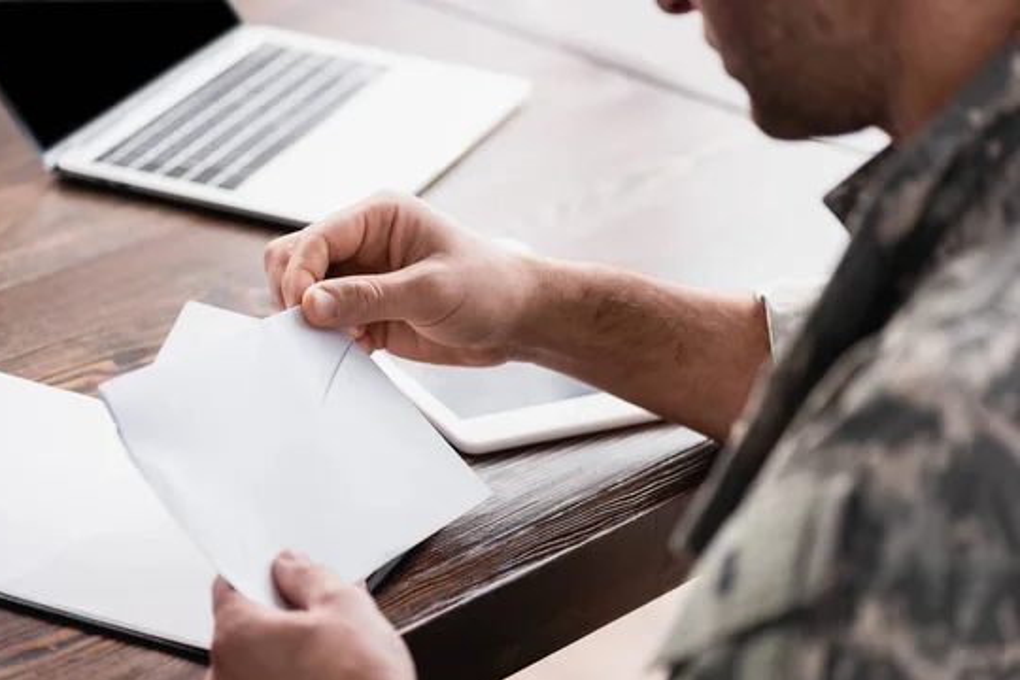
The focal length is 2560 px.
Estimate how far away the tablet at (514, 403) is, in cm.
163.0
